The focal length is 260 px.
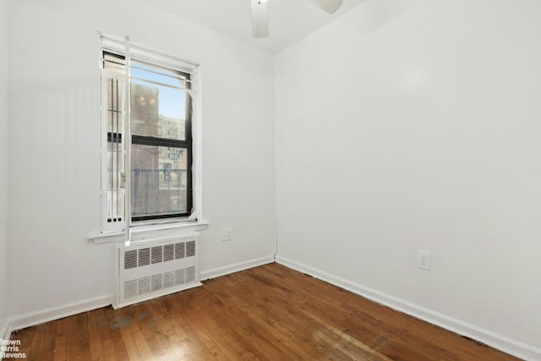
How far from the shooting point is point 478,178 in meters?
1.73

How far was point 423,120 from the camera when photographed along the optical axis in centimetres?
199

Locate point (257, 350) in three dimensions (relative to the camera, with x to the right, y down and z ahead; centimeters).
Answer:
(-8, 106, 161)

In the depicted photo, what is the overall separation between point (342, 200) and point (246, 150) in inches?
48.7

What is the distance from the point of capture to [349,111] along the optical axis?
2.48 metres

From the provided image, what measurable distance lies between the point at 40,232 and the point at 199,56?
207 centimetres

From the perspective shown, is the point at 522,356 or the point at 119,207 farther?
the point at 119,207

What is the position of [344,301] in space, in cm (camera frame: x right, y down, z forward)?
(64, 105, 224)

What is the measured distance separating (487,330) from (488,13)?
6.79 ft

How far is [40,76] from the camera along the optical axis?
1878 millimetres

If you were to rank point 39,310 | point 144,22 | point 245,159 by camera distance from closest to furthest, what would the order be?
point 39,310 → point 144,22 → point 245,159

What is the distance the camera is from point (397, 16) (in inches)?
83.4

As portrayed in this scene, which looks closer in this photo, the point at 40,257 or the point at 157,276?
the point at 40,257

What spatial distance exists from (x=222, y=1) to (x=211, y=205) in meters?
1.93

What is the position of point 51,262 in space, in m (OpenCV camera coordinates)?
(-1.63, 0.61, 1.92)

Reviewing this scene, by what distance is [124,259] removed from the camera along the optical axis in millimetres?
2146

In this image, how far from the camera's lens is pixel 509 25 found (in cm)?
161

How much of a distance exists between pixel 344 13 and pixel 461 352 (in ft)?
9.34

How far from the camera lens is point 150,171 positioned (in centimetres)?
254

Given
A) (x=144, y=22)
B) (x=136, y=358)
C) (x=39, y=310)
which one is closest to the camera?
(x=136, y=358)

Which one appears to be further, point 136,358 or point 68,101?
point 68,101

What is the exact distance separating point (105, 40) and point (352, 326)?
300 cm

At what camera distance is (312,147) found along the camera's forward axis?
9.32 feet
